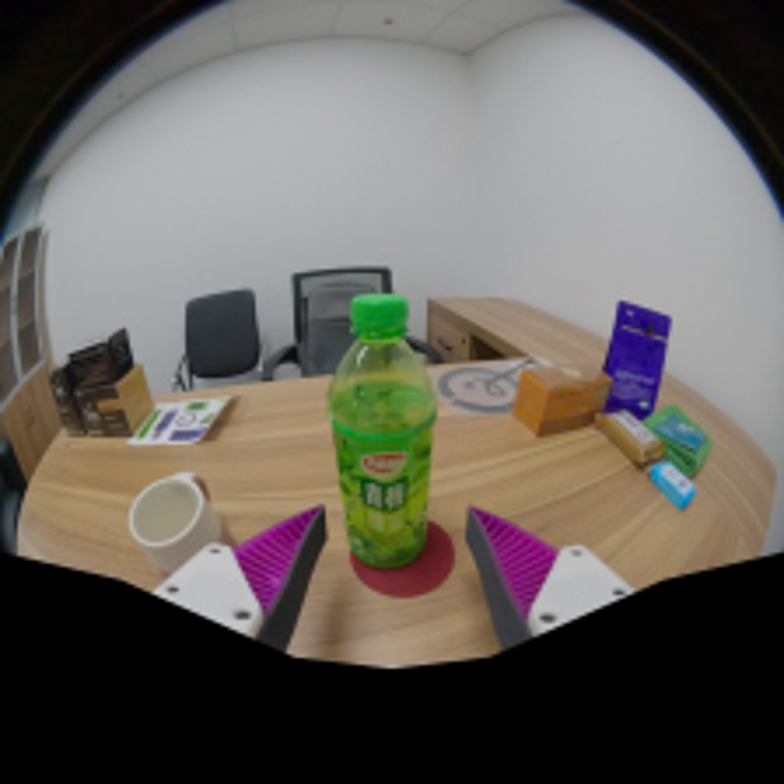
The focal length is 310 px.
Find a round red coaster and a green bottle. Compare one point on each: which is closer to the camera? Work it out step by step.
Round red coaster: pixel (411, 582), depth ≈ 20.4 cm
Green bottle: pixel (383, 439), depth ≈ 15.6 cm
Depths: 15.6 < 20.4
Closer to the camera: green bottle
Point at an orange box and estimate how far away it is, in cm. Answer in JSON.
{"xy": [558, 400], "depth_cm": 35.8}
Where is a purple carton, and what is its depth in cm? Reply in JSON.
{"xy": [638, 355], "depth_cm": 37.9}
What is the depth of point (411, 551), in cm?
21.0
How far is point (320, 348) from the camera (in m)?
1.06
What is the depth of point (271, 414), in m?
0.44
